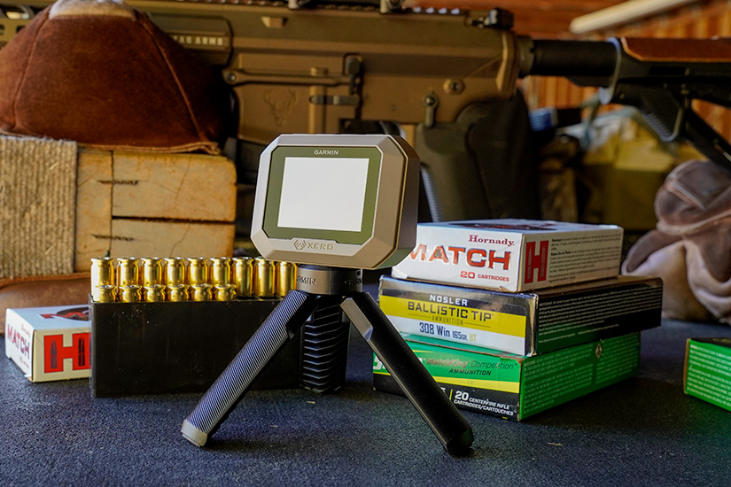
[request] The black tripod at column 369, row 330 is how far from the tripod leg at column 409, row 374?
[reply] About 0.028m, straight-line.
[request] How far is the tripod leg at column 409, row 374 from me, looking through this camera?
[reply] 0.467m, roughly.
